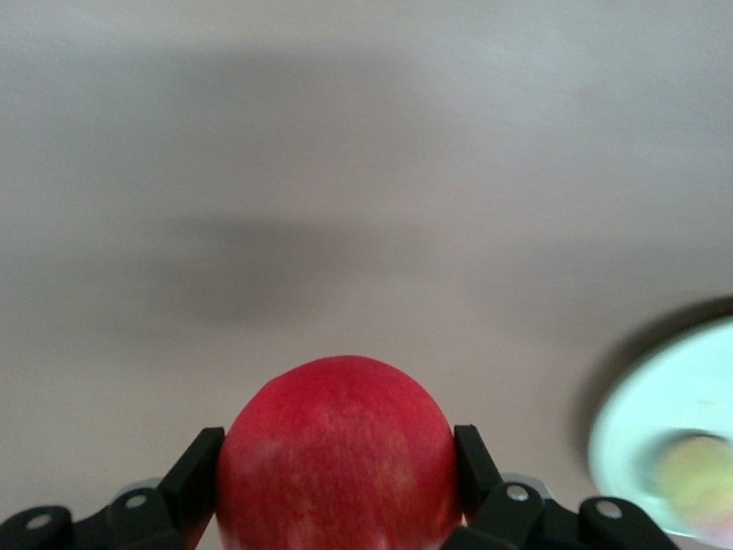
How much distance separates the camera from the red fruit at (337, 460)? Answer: About 4.6 in.
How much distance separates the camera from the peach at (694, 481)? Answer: About 12.8 in.
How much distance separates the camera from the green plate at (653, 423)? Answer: About 13.8 in.
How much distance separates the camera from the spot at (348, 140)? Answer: About 10.9 in.
